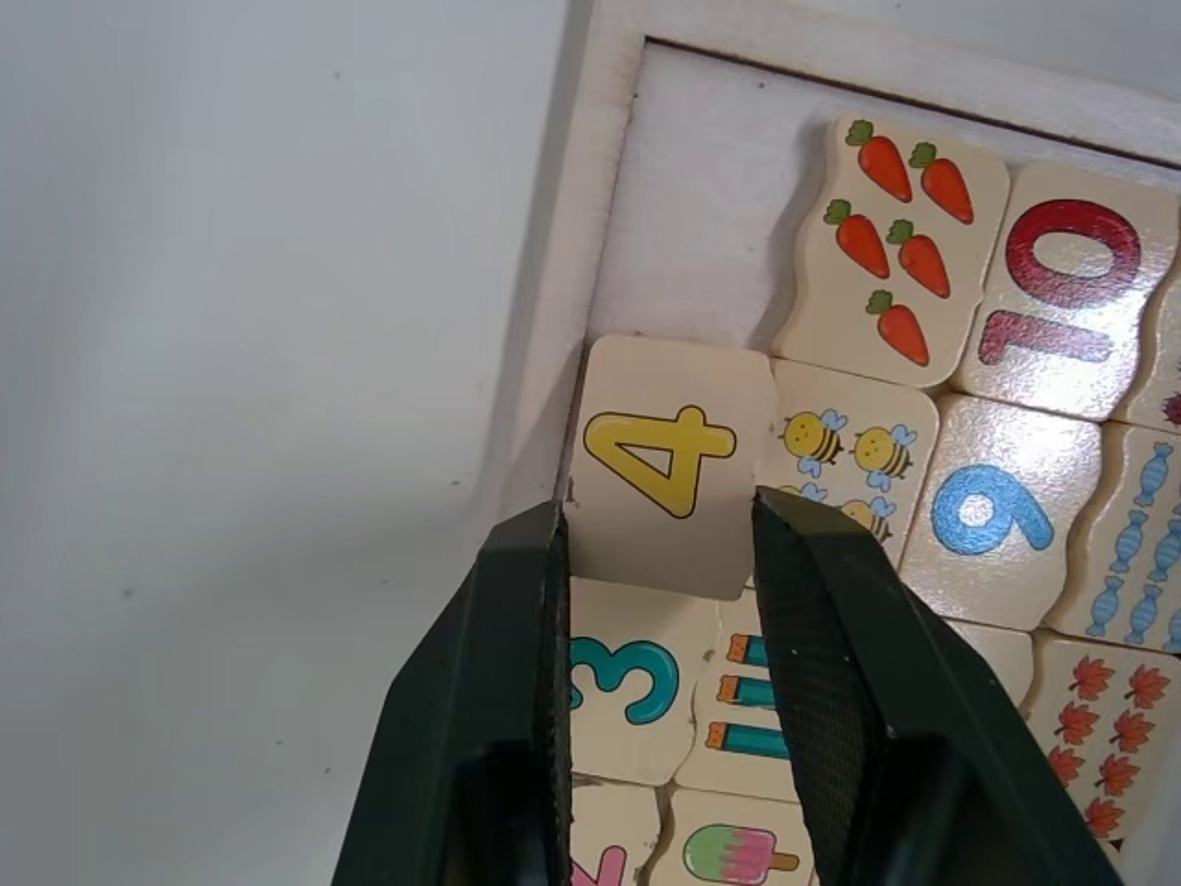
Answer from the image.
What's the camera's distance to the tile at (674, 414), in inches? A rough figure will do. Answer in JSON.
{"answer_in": 4}

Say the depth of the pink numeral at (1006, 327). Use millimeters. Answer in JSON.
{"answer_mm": 109}

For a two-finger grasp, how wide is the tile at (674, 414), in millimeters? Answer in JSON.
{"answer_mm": 25}

